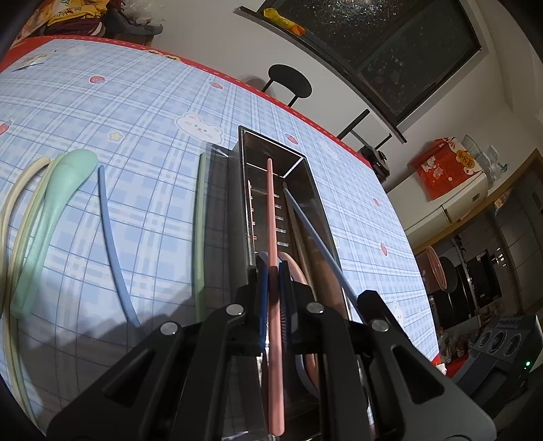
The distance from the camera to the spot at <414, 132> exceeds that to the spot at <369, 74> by 26.1 centimeters.
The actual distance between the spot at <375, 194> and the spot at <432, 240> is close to 164.4 centimeters.
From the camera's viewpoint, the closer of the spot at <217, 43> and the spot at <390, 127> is the spot at <217, 43>.
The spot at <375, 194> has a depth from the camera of 50.8 centimeters.
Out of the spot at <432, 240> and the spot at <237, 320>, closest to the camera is the spot at <237, 320>.
